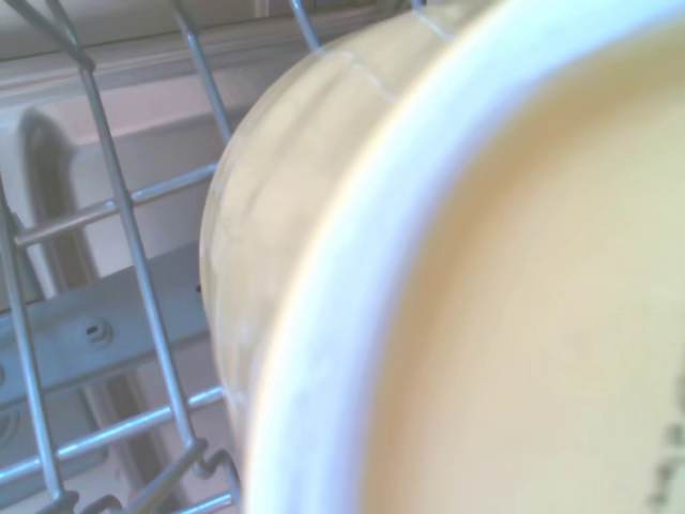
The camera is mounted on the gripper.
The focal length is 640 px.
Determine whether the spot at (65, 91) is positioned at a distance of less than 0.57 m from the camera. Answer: yes
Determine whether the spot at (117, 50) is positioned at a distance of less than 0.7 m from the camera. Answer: yes
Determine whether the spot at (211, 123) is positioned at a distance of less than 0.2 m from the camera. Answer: no
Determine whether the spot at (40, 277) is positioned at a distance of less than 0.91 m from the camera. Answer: yes
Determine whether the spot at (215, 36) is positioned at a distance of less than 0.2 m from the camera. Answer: no
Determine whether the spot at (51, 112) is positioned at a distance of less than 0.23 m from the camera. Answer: no
